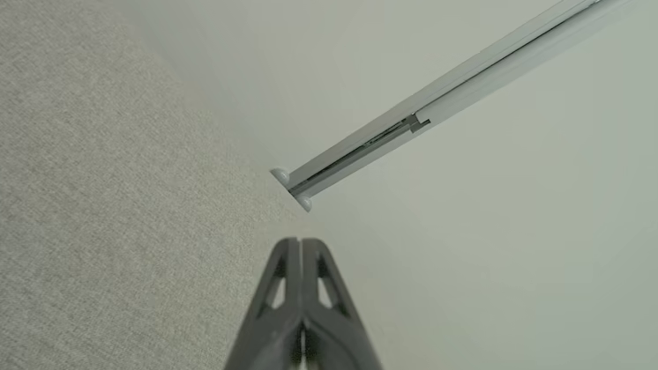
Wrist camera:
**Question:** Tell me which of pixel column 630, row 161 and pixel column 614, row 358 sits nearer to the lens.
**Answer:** pixel column 630, row 161

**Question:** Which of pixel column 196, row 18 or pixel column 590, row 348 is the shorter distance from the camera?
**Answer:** pixel column 196, row 18

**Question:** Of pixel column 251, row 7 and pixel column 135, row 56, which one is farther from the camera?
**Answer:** pixel column 251, row 7

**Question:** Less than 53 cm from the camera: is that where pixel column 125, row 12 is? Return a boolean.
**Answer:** False

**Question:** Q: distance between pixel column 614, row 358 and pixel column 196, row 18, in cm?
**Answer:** 123

